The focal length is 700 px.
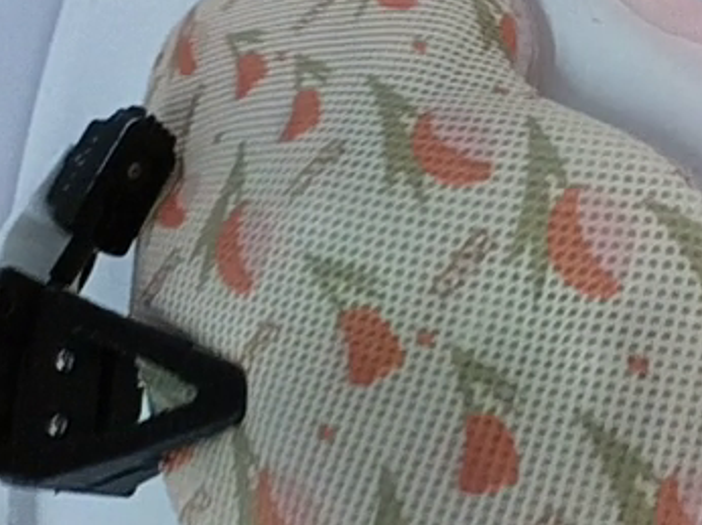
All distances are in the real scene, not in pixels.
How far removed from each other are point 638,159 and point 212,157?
14.9 centimetres

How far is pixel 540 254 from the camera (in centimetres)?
16.3

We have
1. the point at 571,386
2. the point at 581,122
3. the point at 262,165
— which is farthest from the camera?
the point at 262,165

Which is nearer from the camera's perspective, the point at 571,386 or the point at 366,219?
the point at 571,386

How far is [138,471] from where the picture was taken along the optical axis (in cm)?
22.0

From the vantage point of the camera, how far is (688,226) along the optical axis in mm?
147

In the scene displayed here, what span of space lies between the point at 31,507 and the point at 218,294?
424 mm

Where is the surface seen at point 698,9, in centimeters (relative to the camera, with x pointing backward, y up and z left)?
(-19.2, 8.3, -10.7)

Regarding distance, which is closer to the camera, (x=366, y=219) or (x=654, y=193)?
(x=654, y=193)

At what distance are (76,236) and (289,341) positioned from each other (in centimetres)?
10.1

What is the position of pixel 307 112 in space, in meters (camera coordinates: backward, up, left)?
(-0.223, 0.049, 0.015)

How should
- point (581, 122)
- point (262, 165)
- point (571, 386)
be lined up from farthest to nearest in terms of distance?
point (262, 165) → point (581, 122) → point (571, 386)

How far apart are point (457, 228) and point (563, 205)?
0.092 ft

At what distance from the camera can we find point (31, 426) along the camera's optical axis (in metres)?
0.203

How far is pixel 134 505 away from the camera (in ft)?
1.275

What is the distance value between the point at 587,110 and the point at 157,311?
0.160 meters

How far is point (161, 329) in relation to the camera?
9.19 inches

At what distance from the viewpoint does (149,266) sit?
0.248m

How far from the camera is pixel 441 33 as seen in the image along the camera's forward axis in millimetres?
208

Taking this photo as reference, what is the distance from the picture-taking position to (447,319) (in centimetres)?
17.3

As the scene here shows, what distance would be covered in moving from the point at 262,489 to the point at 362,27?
14.9cm

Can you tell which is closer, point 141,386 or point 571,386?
point 571,386

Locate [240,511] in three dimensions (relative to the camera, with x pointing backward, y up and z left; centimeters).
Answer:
(-18.9, -7.0, 3.3)
